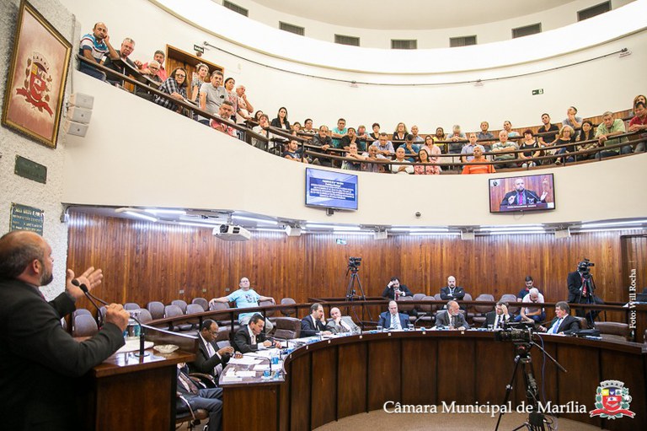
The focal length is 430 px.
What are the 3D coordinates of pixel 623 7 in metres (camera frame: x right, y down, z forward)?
(7.89, -5.47, 11.28)

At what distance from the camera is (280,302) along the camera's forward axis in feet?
35.7

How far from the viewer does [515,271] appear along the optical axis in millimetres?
11500

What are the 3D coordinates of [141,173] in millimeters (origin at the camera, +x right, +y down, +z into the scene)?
(-2458, -568, 5785)

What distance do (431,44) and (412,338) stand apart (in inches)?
423

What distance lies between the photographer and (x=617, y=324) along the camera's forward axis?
25.2 ft

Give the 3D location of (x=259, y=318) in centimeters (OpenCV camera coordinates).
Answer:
(-87, 138, 577)

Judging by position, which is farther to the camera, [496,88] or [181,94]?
[496,88]

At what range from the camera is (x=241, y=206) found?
24.4 ft

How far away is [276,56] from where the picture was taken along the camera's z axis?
41.3 feet

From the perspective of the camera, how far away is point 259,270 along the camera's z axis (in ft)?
35.8

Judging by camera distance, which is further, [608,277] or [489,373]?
[608,277]

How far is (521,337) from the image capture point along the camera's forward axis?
4.61m

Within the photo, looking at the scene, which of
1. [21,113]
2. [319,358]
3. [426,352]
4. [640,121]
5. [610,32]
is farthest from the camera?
[610,32]

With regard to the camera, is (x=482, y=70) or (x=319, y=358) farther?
(x=482, y=70)

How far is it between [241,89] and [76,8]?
3.39 meters

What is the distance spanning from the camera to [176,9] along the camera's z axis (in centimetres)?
1052

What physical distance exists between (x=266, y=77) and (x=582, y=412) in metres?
10.7

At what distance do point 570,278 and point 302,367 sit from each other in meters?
6.53

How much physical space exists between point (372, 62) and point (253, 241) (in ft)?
23.1

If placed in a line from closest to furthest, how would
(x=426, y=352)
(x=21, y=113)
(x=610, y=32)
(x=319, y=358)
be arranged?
(x=21, y=113)
(x=319, y=358)
(x=426, y=352)
(x=610, y=32)

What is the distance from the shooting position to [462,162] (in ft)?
34.0

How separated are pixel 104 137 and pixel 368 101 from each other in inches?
384
